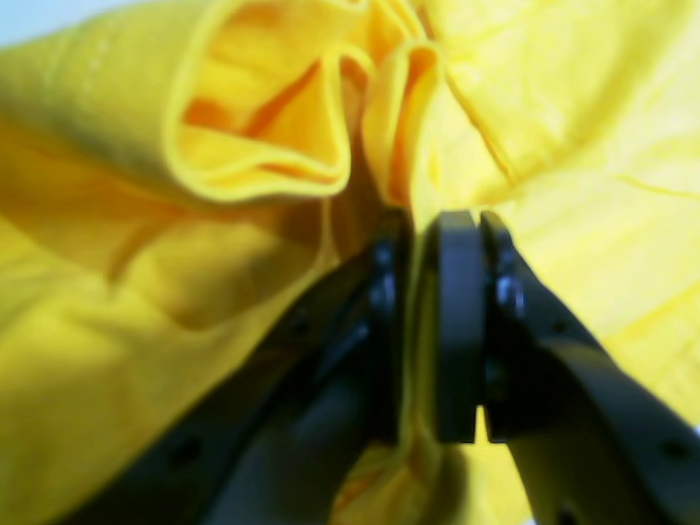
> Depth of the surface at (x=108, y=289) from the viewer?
14.3 centimeters.
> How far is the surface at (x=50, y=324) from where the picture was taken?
13.7 centimeters.
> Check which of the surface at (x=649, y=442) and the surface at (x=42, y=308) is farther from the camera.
The surface at (x=42, y=308).
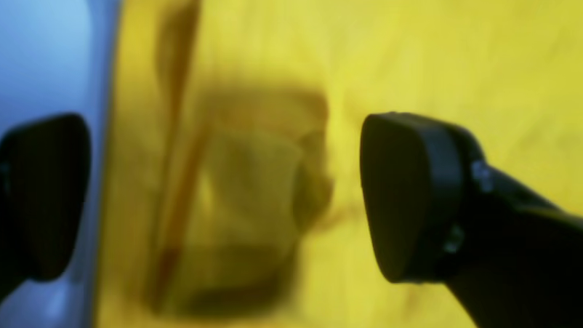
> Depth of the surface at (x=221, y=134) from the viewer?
13.3 centimeters.
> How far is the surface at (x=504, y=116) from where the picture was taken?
17.5 centimeters.
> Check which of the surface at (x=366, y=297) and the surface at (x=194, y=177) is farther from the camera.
The surface at (x=366, y=297).
